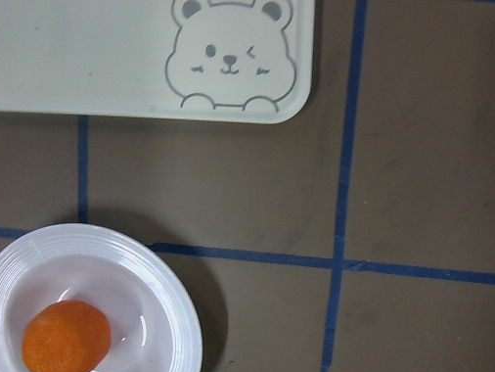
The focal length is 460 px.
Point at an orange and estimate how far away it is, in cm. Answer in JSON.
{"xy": [67, 340], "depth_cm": 39.4}
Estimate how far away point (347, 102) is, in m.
0.398
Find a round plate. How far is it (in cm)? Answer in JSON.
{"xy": [92, 264], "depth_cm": 42.6}
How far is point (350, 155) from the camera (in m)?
0.406
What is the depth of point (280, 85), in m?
0.397
